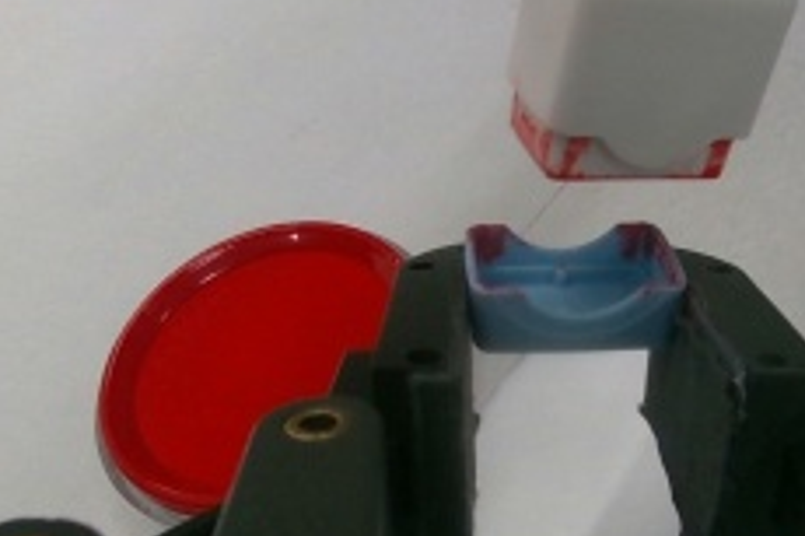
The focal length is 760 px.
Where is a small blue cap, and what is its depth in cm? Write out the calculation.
Pixel: (575, 289)
Opposite edges: (470, 289), (684, 289)
Apparent size = 684 - 470 = 214 px
Physical size ≈ 2.9 cm
Distance = focal length · physical size / apparent size = 760 · 2.9 / 214 = 10.3 cm
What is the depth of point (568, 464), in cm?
15.3
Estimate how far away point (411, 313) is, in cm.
9.6
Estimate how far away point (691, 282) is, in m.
0.104
